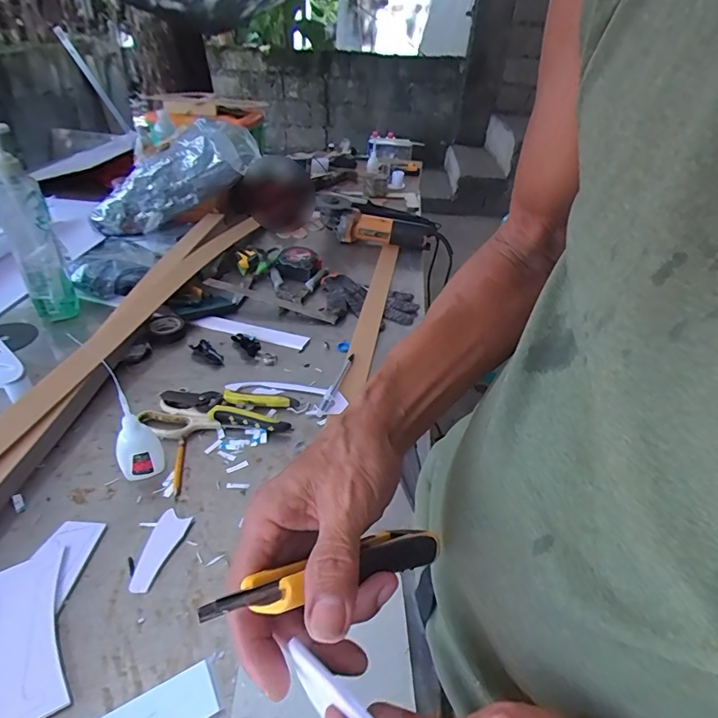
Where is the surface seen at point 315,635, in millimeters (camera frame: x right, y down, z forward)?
(-19, 119, 196)

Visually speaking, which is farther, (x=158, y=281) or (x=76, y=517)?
(x=158, y=281)

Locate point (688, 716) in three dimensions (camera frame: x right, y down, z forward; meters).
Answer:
(0.136, 0.148, 0.188)

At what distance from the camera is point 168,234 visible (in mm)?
1039

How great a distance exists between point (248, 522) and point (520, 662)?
0.16 meters

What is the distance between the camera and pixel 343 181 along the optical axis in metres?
1.45

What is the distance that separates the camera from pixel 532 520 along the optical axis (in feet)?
0.77

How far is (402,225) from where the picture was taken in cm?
108.4

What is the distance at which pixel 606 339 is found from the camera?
204 millimetres

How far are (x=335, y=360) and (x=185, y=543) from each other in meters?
0.34

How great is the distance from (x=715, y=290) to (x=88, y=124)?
2.78 meters

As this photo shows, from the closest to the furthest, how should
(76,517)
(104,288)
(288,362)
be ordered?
(76,517)
(288,362)
(104,288)

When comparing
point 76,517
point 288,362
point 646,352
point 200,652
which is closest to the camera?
point 646,352

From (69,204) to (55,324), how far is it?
2.111ft

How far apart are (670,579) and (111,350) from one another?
0.67 m

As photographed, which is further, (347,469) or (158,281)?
(158,281)

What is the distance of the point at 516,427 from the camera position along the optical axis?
265 millimetres

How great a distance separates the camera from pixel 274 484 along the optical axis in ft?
0.80

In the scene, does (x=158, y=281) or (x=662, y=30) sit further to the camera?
(x=158, y=281)

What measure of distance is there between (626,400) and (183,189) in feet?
3.31

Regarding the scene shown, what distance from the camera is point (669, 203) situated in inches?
6.85

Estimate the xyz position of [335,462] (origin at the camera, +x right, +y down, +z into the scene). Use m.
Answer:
(-0.013, 0.056, 0.246)

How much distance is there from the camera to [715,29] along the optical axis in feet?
0.53
